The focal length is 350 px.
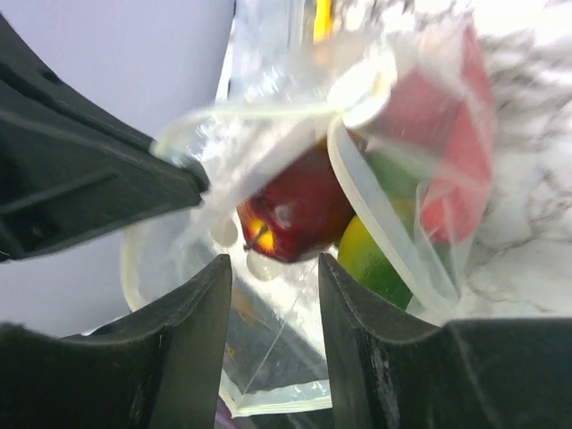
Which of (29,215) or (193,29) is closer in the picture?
(29,215)

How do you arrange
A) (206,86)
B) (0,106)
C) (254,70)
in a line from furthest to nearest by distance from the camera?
(206,86) > (254,70) > (0,106)

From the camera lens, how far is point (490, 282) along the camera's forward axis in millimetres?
261

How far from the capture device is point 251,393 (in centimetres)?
19.4

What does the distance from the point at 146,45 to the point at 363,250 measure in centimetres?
55.4

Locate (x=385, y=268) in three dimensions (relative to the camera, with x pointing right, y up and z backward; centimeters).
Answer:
(5.5, -2.9, -19.8)

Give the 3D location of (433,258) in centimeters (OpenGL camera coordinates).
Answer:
(6.3, -1.8, -15.2)

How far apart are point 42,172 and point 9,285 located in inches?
23.26

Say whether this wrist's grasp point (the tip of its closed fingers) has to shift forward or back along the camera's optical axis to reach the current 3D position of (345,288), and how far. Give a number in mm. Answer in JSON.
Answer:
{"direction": "back", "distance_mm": 47}

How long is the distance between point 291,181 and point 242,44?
1.256 feet

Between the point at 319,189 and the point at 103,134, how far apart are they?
12.0cm

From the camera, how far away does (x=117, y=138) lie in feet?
0.465

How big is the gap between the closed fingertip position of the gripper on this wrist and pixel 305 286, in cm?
27.4

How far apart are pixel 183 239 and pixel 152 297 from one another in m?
0.033

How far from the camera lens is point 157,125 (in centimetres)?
62.8

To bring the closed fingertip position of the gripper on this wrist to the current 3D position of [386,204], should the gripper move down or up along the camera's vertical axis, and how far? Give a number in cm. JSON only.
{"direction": "up", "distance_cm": 2.4}

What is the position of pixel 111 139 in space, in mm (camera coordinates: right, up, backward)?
(-71, 31, -140)

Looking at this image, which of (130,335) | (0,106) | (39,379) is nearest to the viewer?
(39,379)

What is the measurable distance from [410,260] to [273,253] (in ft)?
0.319

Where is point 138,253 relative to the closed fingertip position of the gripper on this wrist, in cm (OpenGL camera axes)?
(-6.8, 0.2, -2.2)

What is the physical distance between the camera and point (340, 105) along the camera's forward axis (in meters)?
0.106

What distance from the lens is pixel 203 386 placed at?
9.8cm

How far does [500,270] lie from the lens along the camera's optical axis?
25.6 cm

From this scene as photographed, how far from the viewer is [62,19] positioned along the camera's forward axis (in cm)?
50.4

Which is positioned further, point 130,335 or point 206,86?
point 206,86

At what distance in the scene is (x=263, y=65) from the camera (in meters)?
0.476

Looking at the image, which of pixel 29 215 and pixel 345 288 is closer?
pixel 345 288
